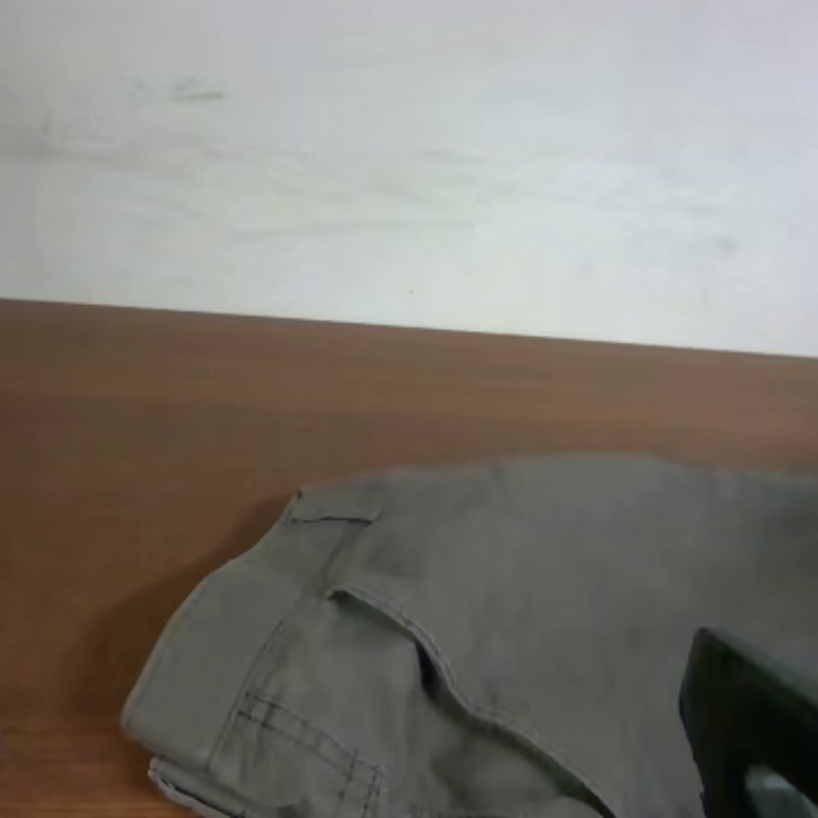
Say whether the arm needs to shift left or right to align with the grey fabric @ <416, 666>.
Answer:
To reach the grey fabric @ <416, 666>, the hand has to go right.
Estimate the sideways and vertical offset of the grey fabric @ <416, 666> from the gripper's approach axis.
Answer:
To line the gripper up with the grey fabric @ <416, 666> in its own frame, it should move 3.6 cm to the right and 16.0 cm down.
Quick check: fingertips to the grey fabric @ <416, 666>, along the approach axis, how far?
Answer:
In the gripper's forward direction, the gap from the tips to the grey fabric @ <416, 666> measures 15.9 cm.
